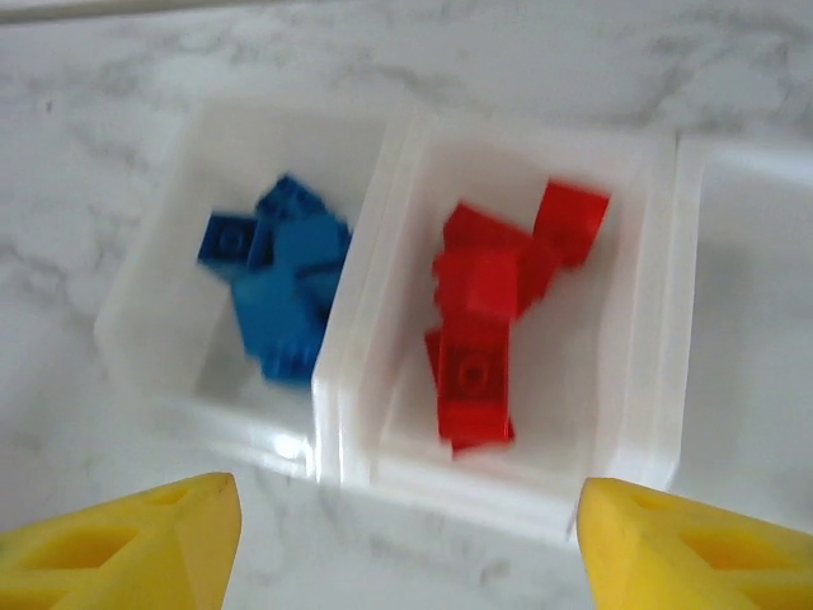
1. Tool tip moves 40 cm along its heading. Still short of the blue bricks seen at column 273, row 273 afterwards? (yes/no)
no
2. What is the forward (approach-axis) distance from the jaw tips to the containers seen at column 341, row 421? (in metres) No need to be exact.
0.10 m
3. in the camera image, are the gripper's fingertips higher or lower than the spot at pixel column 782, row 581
higher
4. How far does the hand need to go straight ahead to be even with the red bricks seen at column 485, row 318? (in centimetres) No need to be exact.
14 cm
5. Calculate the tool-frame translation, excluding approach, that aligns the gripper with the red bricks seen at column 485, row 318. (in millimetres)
35 mm right / 31 mm down
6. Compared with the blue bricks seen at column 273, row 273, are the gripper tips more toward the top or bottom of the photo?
bottom
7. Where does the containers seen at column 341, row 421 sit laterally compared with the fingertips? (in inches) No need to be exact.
1 in left
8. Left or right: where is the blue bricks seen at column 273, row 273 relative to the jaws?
left
